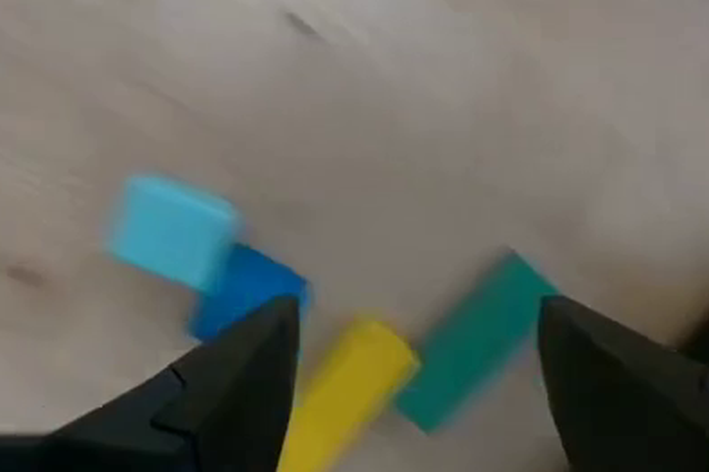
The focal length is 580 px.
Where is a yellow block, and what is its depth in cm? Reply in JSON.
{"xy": [332, 397], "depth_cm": 21.8}
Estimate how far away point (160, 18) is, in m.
0.19
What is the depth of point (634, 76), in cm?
20.8
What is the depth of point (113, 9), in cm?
18.6
